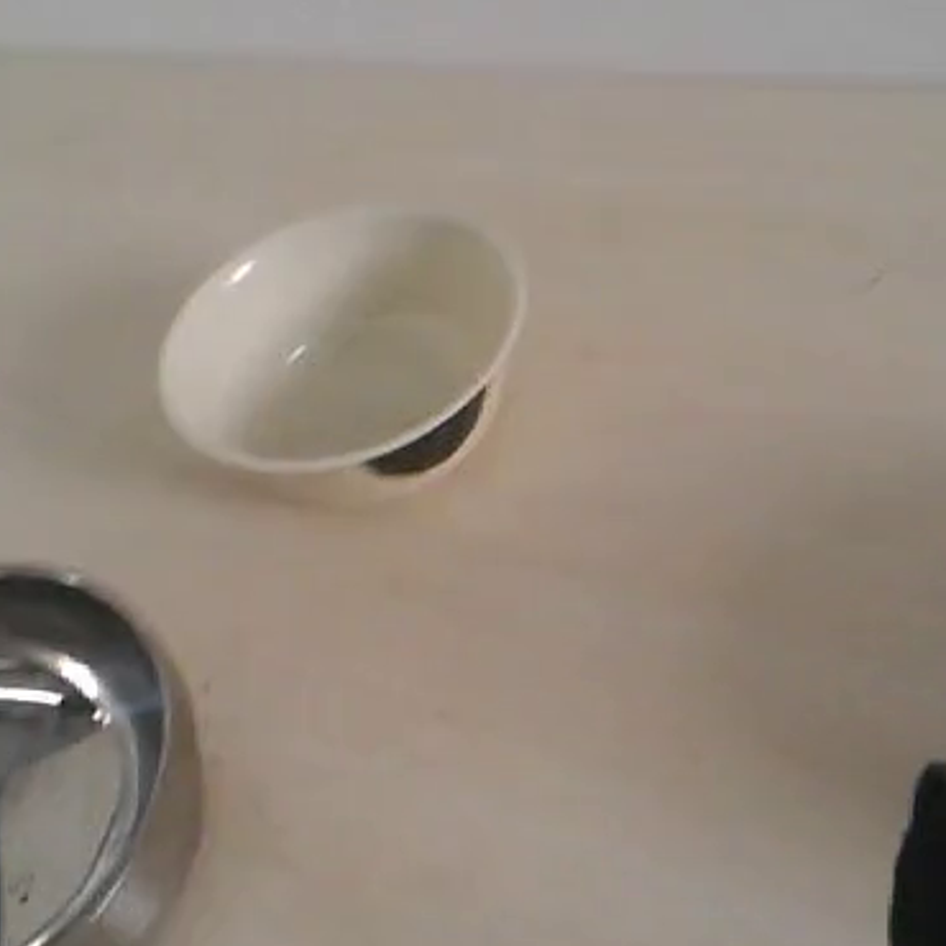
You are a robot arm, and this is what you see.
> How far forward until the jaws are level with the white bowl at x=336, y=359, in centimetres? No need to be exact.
~37 cm.
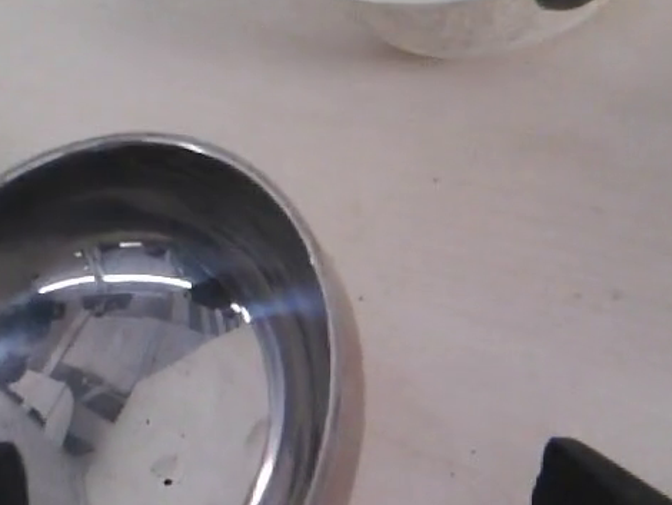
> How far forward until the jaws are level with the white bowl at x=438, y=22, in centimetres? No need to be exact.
~10 cm.
